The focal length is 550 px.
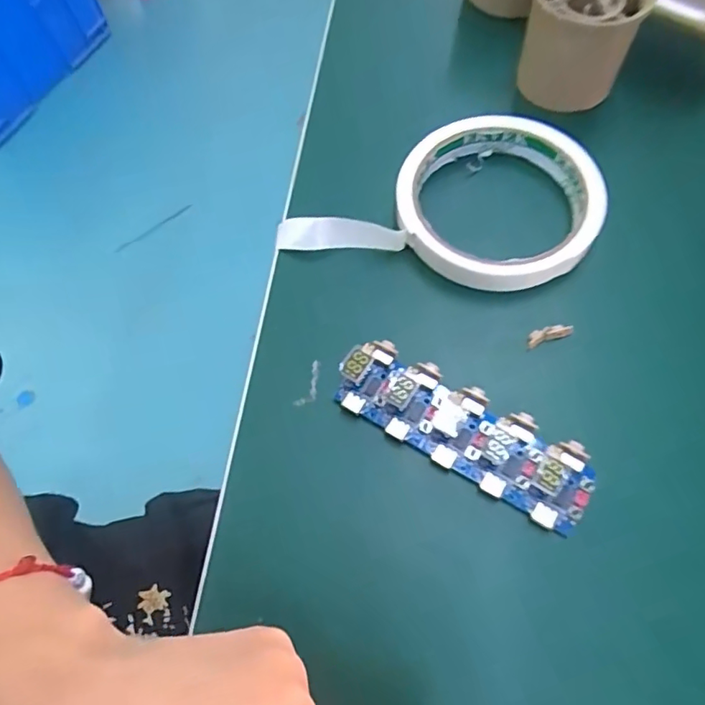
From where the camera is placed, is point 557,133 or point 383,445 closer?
point 383,445

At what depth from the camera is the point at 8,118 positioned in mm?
1122

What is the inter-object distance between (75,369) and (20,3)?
0.763 meters

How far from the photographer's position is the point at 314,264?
0.876ft

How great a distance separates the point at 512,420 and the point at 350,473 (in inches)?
2.79

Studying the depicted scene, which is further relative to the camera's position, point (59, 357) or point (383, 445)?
point (59, 357)

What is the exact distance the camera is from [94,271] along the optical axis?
1340 mm

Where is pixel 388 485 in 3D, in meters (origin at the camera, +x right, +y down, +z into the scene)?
(0.015, 0.056, 0.231)

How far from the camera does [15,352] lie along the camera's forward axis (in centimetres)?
130.3

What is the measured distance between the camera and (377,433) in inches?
9.17

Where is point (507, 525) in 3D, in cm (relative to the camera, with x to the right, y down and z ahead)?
(6.2, 7.0, 22.0)

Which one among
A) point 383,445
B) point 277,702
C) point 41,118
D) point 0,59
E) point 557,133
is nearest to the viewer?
point 277,702

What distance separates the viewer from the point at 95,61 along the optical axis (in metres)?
1.282

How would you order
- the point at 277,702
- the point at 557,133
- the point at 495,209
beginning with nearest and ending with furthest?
the point at 277,702 < the point at 557,133 < the point at 495,209

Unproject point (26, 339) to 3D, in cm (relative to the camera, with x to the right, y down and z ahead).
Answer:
(-78.6, -3.0, 131.8)

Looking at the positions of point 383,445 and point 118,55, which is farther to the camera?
point 118,55

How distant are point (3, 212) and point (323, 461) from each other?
146.7 cm

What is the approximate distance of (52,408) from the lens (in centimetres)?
131.8

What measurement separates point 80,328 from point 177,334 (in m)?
0.227

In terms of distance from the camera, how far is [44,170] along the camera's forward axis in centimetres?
128.7

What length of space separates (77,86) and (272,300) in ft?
4.259

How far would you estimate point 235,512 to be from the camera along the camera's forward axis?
9.02 inches

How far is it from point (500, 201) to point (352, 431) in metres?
0.158
